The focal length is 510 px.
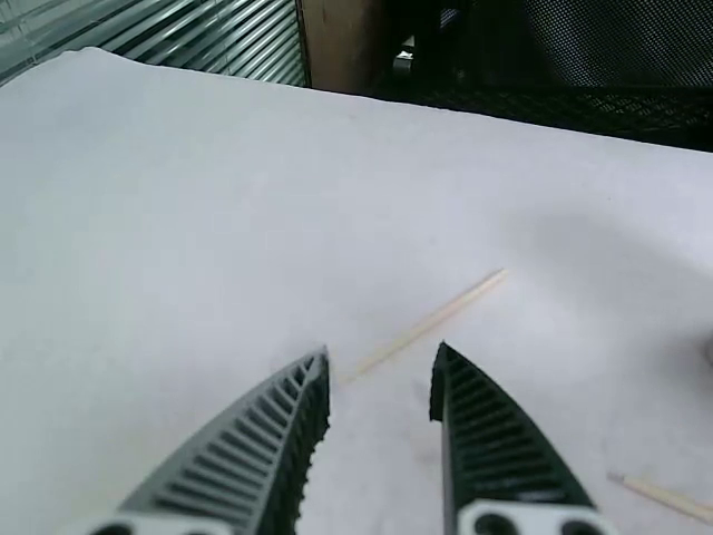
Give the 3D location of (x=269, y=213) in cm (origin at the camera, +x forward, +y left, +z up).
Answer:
(33.6, 5.1, 3.2)

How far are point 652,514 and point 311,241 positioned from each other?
219 millimetres

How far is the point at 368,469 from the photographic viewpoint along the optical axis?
9.01 inches

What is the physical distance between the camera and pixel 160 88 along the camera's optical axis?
0.45 metres

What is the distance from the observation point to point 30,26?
52.6 centimetres

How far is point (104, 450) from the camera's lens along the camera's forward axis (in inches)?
9.27

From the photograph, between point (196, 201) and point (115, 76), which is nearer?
point (196, 201)

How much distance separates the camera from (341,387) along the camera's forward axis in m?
0.25

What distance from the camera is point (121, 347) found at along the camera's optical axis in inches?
10.66

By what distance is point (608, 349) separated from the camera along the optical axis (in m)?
0.26

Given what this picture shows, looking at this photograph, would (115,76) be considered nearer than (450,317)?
No

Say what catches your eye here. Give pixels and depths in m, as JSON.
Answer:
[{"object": "stray stick", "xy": [429, 322], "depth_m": 0.277}]

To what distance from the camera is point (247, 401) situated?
0.369 ft

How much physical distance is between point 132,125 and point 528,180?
31.0 cm

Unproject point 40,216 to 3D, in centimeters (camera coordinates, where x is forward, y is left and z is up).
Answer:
(34.4, 20.6, 3.0)

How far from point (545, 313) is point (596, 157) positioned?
0.15 meters

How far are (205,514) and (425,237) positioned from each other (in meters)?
0.25

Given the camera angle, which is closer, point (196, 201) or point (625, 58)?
point (196, 201)
